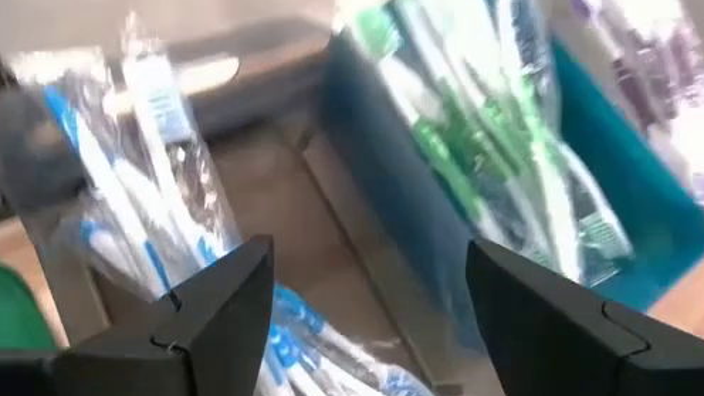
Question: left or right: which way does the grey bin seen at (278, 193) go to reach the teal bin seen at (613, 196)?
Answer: right

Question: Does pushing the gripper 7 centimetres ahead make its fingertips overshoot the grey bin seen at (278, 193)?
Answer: nope

